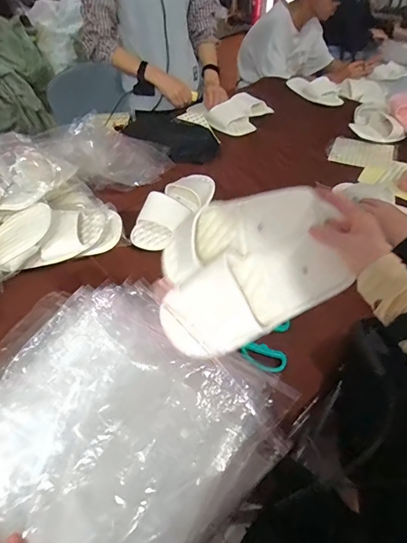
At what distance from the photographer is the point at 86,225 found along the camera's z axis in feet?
2.429

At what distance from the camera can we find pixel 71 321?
1.878 feet

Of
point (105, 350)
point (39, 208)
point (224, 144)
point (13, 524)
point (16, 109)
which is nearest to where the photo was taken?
point (13, 524)

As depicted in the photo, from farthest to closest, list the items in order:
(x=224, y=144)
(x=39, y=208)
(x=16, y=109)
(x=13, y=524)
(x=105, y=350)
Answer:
(x=16, y=109), (x=224, y=144), (x=39, y=208), (x=105, y=350), (x=13, y=524)

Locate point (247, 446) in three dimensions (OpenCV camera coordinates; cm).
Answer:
(5.9, 23.6, 51.2)

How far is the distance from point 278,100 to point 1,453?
1313 millimetres

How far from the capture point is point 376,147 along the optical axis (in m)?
1.126

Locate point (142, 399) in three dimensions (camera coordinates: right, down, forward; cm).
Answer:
(-8.7, 18.1, 53.6)

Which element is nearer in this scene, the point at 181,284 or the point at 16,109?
the point at 181,284

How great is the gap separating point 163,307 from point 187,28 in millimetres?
1145

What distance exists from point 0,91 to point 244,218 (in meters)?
2.078

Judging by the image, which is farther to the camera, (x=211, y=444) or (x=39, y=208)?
(x=39, y=208)

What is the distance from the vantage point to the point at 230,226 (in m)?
0.555

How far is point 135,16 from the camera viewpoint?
1.171 meters

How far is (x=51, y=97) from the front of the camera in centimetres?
180.6

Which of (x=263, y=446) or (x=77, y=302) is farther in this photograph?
(x=77, y=302)

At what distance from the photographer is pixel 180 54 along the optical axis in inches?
50.20

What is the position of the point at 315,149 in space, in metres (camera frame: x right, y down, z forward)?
(0.331, -0.360, 1.119)

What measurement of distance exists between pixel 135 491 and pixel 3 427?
182 mm

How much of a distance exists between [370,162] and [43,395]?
100.7cm

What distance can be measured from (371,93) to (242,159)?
0.865 m

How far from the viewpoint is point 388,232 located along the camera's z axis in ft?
2.663

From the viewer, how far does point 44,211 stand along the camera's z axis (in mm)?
692
